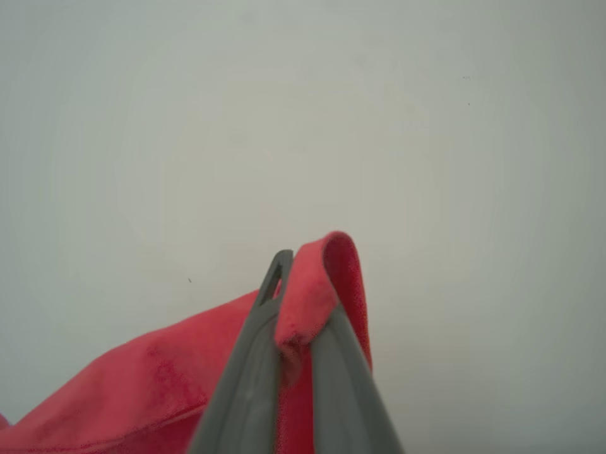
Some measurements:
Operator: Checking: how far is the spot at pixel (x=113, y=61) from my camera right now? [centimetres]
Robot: 45.2
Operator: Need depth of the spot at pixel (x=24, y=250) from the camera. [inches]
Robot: 22.4
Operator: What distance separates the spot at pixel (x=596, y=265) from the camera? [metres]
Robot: 0.308
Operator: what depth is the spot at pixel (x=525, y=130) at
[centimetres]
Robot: 31.4
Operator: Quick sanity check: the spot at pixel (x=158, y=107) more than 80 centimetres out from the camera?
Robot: nope
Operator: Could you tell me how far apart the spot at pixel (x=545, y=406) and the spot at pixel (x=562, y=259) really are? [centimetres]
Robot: 18.5
